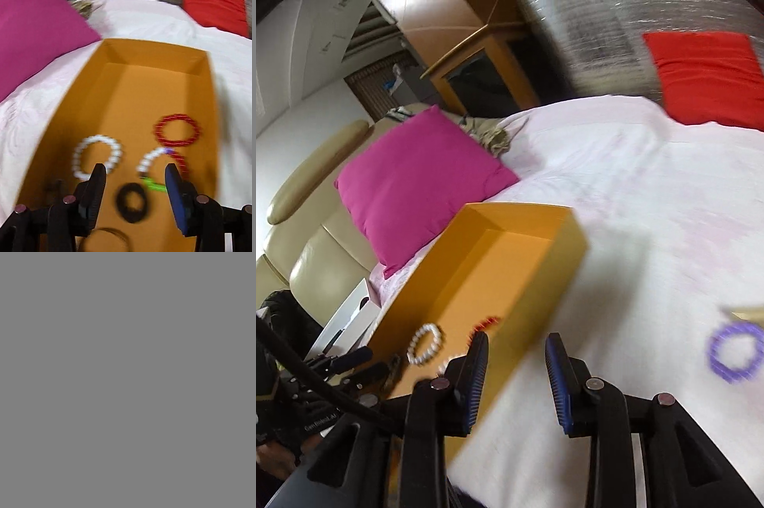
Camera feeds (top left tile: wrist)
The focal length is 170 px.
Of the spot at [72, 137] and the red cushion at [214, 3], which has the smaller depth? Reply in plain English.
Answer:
Comparing how far the spot at [72, 137] and the red cushion at [214, 3] are from the camera, the nearer is the spot at [72, 137].
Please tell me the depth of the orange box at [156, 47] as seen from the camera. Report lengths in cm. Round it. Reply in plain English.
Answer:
The camera sees the orange box at [156, 47] at a depth of 28 centimetres.
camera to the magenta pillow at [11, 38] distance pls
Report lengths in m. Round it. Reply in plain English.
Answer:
The distance from the camera to the magenta pillow at [11, 38] is 0.27 metres.
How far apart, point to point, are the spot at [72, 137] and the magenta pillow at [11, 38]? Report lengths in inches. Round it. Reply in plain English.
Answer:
The distance separating the spot at [72, 137] and the magenta pillow at [11, 38] is roughly 11 inches.
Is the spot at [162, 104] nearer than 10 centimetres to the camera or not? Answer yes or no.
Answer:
No.
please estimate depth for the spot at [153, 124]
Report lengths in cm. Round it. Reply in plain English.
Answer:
The distance between the lens and the spot at [153, 124] is 24 centimetres.
